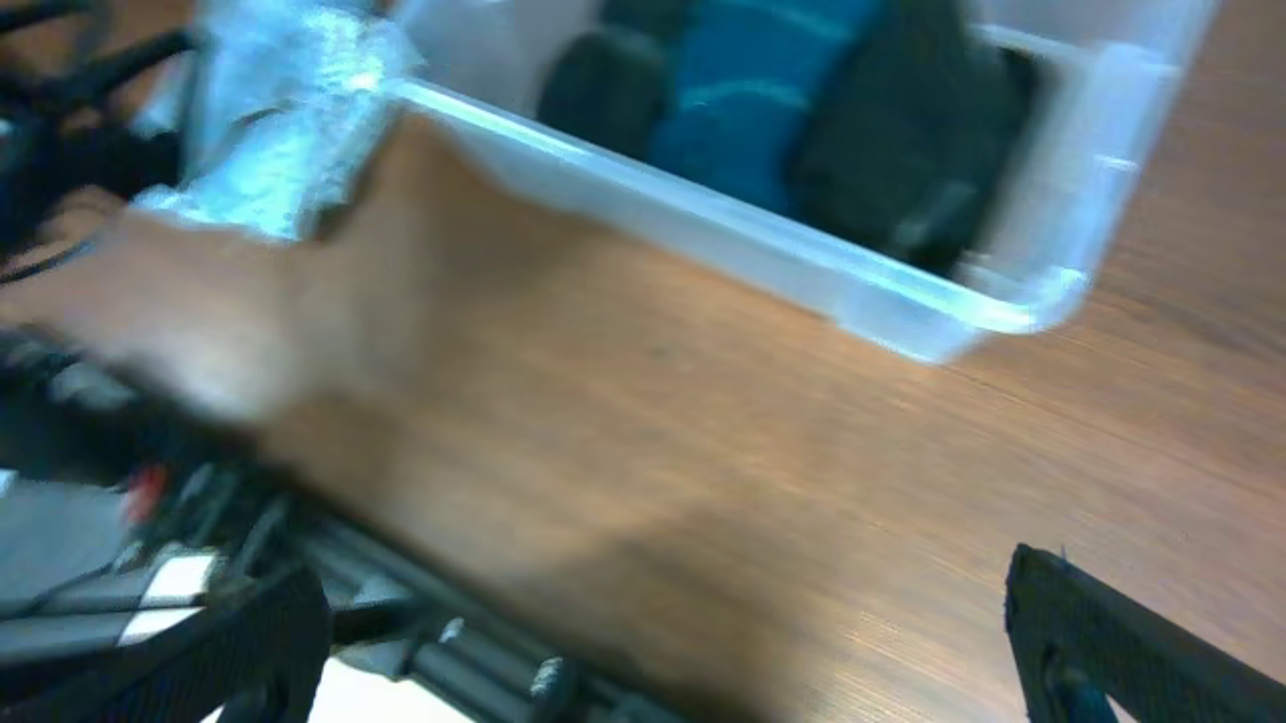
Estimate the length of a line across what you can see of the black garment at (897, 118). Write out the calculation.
Actual size ≈ 10.3 cm
Endpoints: (831, 86), (1003, 170)
Size in pixels = √((1003 - 831)² + (170 - 86)²) = 191 px
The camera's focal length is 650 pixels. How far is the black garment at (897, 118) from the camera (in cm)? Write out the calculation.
Depth = focal length · actual size / size in pixels = 650 · 10.3 / 191 = 35.1 cm
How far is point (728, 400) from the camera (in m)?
0.419
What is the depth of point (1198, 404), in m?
0.365
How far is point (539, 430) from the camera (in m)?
0.439
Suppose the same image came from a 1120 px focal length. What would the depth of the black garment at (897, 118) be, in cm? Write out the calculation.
Depth = focal length · actual size / size in pixels = 1120 · 10.3 / 191 = 60.4 cm
